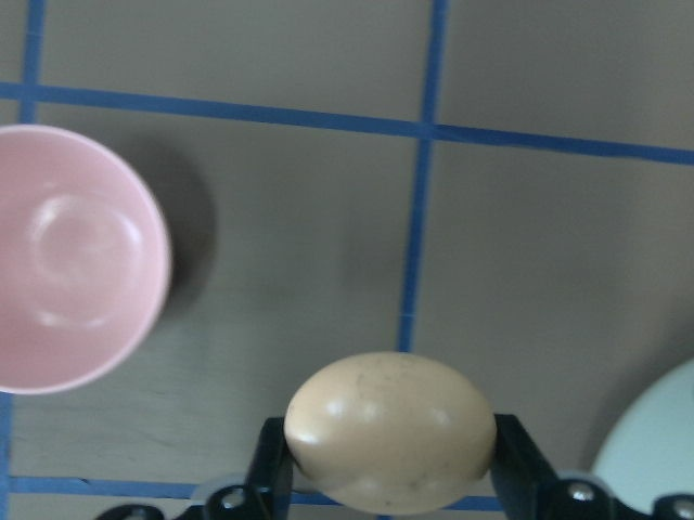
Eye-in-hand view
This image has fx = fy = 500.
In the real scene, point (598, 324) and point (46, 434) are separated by 35.5 centimeters, point to point.
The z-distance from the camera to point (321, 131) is 30.8 centimeters.
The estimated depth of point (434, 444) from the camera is 11.5 centimeters.
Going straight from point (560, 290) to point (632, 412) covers 9.6 centimeters.
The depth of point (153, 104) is 29.8 centimeters.
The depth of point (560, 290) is 32.5 centimeters.
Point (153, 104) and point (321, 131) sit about 10.1 centimeters from each other.
